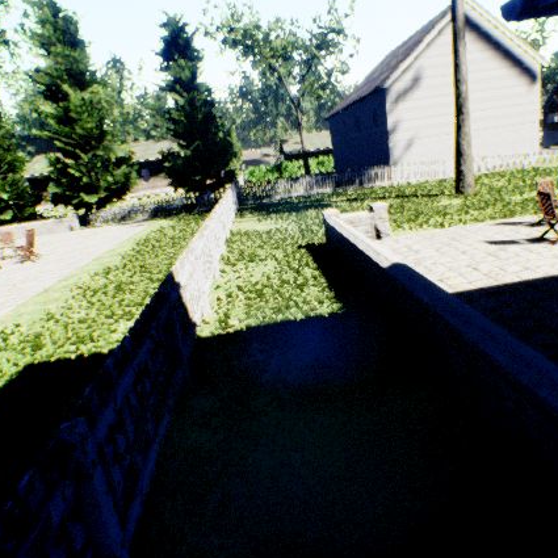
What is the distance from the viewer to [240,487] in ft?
11.9

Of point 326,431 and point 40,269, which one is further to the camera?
point 40,269

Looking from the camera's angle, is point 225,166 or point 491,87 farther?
point 225,166

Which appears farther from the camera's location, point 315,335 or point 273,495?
point 315,335

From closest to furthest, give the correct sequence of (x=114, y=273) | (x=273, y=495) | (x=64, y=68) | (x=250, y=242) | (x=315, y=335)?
1. (x=273, y=495)
2. (x=315, y=335)
3. (x=114, y=273)
4. (x=250, y=242)
5. (x=64, y=68)

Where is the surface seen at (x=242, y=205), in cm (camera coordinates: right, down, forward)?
(-231, -475, 2714)

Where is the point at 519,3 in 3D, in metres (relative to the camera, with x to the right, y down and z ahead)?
(1.51, -1.73, 2.51)

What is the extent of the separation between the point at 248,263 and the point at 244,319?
422cm

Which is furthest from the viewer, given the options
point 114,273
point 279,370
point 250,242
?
point 250,242

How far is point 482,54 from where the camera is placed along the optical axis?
996 inches

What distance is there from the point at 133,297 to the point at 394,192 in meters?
16.4

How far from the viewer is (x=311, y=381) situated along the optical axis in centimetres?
496

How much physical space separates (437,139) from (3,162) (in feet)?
90.2

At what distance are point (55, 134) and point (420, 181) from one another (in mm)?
23544

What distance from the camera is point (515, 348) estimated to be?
10.9 feet

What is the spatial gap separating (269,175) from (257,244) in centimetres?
3872

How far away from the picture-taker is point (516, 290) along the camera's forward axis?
664 cm

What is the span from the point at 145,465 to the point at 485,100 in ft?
97.4

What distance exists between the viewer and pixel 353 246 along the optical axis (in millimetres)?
8237

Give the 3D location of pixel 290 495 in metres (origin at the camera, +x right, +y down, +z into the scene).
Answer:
(0.10, 1.73, 3.40)

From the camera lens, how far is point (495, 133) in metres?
26.6

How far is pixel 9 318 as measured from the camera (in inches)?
386

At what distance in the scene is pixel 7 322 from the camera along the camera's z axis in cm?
954
